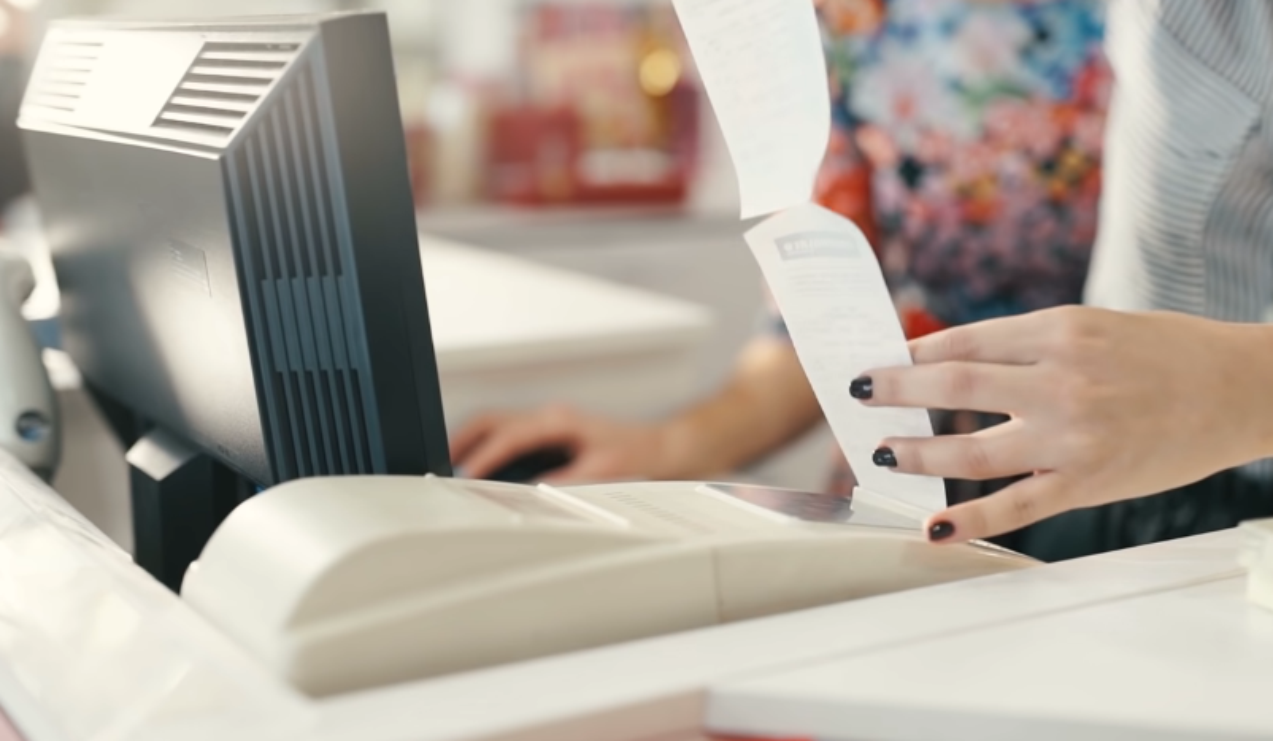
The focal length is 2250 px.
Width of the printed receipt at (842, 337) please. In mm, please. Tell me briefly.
48 millimetres
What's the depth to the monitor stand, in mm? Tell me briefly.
Depth: 1145 millimetres.
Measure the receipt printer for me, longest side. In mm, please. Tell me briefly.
close to 344 millimetres
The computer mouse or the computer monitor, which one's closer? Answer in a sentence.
It looks like the computer monitor is nearer.
